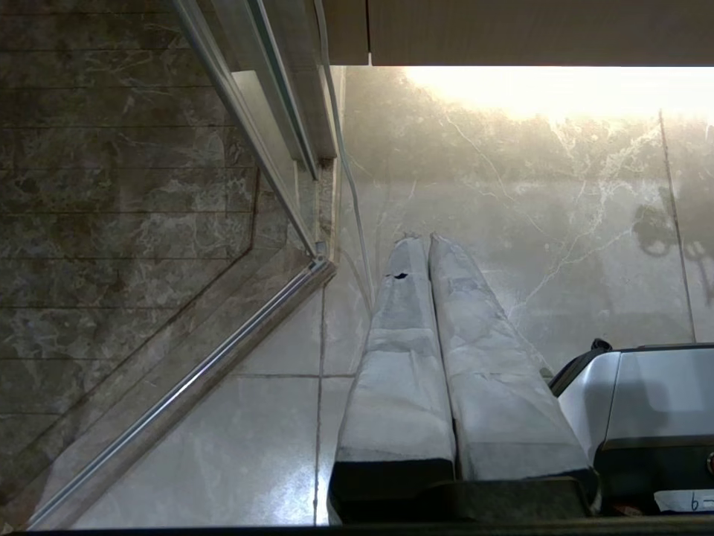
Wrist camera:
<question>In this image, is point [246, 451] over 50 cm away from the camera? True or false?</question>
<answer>true</answer>
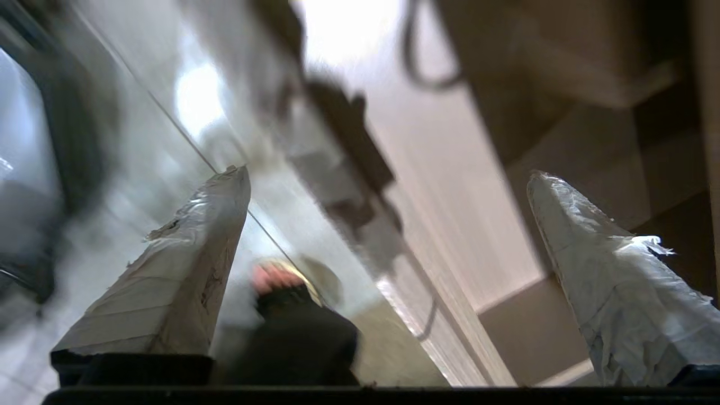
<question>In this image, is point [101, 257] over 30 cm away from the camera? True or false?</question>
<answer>true</answer>
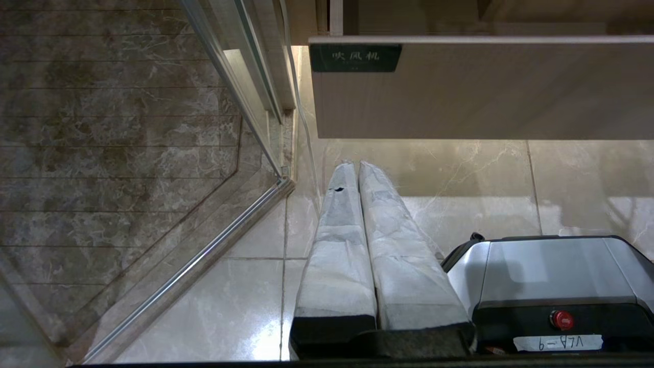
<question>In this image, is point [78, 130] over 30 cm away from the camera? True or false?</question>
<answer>true</answer>
